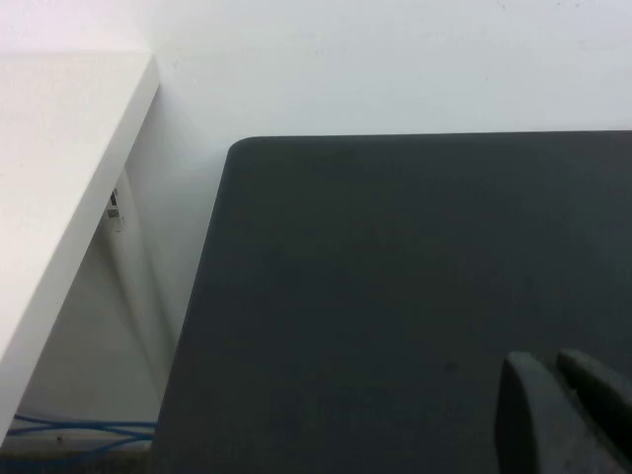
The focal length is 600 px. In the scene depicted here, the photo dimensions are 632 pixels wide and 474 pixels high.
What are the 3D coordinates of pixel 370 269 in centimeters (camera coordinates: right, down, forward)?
(4.2, 2.1, 47.8)

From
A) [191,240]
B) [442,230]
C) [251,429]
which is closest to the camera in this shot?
[251,429]

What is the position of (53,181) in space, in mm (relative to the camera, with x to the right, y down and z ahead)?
(-198, -46, 453)

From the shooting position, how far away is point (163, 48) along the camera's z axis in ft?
1.915

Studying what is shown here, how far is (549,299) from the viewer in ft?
1.478

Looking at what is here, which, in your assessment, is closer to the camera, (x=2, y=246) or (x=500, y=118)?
(x=2, y=246)

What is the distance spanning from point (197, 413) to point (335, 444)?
88mm

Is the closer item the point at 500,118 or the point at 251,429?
the point at 251,429

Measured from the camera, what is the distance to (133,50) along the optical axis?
1.935 ft

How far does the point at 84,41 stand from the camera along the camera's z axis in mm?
580

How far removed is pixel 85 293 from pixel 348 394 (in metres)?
0.450

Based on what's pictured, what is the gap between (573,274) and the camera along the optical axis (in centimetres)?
47.1

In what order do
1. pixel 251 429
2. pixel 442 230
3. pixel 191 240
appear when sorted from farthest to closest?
1. pixel 191 240
2. pixel 442 230
3. pixel 251 429

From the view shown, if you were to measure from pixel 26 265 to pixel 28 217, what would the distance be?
5.1 centimetres

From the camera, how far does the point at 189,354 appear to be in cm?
41.5

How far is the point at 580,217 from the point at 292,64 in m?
0.305

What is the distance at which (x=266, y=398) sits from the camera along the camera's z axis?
0.386 meters

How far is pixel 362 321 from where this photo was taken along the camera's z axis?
435 millimetres

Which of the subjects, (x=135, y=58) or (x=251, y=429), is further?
(x=135, y=58)

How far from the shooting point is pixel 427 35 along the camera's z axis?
582 mm

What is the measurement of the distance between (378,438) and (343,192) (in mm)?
261

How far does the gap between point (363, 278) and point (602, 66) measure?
0.350 meters

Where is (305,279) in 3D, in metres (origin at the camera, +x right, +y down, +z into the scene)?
(-0.010, 0.030, 0.469)
